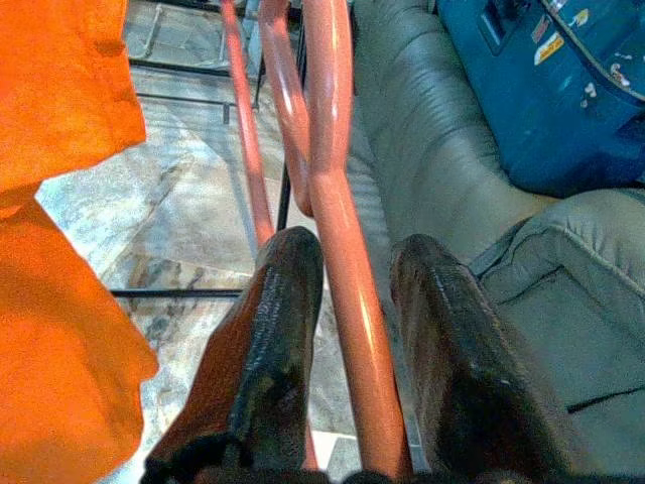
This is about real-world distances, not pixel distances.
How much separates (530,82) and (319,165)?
0.572 meters

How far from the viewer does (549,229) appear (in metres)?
0.476

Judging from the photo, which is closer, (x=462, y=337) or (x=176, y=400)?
(x=462, y=337)

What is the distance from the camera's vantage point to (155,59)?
3.838 ft

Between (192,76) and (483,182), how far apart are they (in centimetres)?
96.8

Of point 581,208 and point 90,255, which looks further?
point 90,255

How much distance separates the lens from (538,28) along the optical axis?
1.803 feet

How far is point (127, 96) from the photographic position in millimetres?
221

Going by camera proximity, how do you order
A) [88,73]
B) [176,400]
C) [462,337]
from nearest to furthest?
[462,337], [88,73], [176,400]

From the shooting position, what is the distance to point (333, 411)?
0.776m

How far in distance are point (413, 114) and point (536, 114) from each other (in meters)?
0.284

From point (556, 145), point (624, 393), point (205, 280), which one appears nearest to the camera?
point (624, 393)

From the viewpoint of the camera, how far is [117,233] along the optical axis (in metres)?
0.877

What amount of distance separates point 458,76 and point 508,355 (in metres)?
0.797

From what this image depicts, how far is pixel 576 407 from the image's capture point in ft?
1.599

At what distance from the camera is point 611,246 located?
420mm

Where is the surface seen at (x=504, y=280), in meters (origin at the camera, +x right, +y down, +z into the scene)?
(0.257, 0.062, 0.578)

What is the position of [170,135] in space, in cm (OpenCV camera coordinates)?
(-40.9, -27.0, 106.7)

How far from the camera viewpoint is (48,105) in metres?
0.203

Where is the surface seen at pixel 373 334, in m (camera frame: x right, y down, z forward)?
(0.010, 0.020, 0.082)

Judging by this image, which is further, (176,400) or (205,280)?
(205,280)

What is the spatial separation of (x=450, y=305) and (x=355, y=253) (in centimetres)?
2.6

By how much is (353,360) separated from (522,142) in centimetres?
57.4
